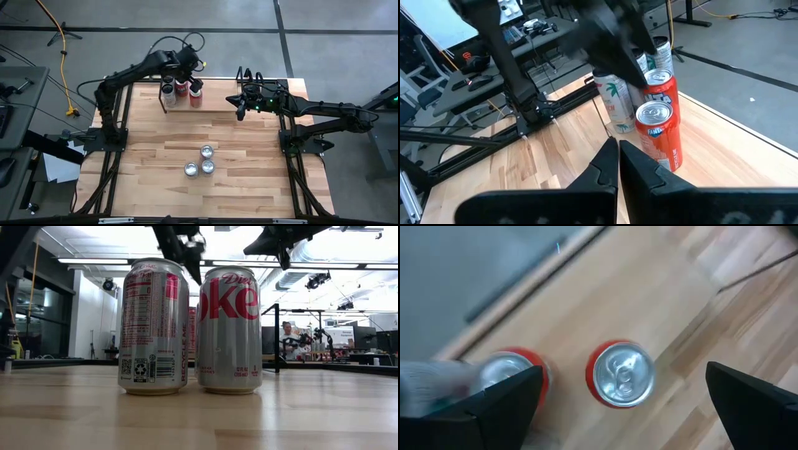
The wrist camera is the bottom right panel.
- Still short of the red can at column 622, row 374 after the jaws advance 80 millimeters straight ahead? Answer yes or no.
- No.
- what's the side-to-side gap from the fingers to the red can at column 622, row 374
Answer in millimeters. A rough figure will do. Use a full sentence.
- I need to move sideways to line up with the red can at column 622, row 374, and the move is 8 millimeters right.
